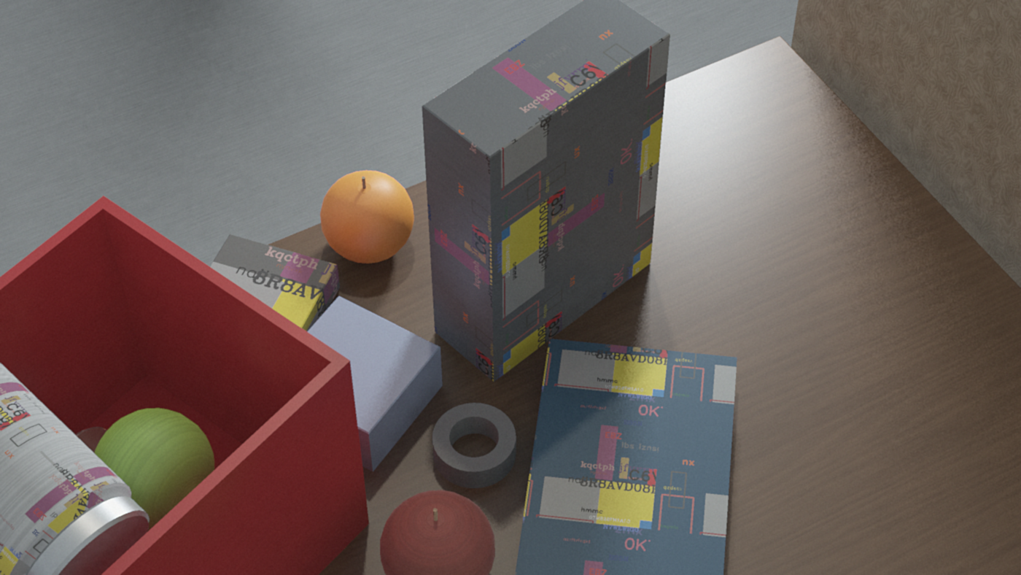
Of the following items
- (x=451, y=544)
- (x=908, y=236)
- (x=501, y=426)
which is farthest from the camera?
(x=908, y=236)

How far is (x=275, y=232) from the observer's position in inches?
91.55

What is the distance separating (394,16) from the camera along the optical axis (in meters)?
2.581

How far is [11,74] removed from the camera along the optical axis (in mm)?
2509

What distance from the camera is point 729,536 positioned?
3.785 ft

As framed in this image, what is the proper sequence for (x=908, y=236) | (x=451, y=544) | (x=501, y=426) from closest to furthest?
(x=451, y=544) < (x=501, y=426) < (x=908, y=236)

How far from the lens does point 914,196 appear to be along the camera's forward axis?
133.6 cm

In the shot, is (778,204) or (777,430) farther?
(778,204)

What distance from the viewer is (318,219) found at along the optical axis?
2.339 metres

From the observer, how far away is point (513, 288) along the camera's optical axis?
1174mm

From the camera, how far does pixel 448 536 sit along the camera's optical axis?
1.081 meters

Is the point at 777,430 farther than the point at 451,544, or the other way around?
the point at 777,430

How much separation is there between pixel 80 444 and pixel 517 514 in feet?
1.000

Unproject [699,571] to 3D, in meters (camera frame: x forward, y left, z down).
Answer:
(1.109, -0.114, 0.171)

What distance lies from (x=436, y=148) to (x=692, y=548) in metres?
0.288

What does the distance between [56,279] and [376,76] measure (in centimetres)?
143.3

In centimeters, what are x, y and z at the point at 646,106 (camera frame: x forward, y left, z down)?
(116.0, -8.6, -11.4)

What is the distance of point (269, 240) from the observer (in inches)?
91.22

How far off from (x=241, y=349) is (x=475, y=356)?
0.620ft

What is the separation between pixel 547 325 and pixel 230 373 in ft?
0.738

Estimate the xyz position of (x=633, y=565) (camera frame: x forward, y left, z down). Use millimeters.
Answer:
(1113, -74, 168)

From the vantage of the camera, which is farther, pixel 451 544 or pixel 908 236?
pixel 908 236

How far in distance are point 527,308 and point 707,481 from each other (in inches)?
6.45
